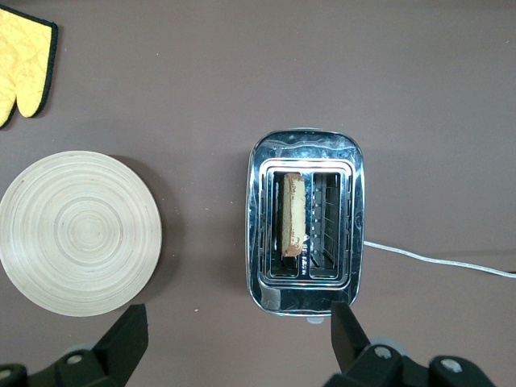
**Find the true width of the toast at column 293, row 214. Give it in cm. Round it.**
Close to 3 centimeters.

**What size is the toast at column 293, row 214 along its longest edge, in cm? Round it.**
That's around 11 centimeters.

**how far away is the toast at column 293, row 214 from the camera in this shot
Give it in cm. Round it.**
Looks like 40 centimeters.

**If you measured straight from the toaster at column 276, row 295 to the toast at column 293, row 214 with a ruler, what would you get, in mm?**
approx 114 millimeters

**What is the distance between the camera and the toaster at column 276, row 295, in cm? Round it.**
I'd estimate 42 centimeters.

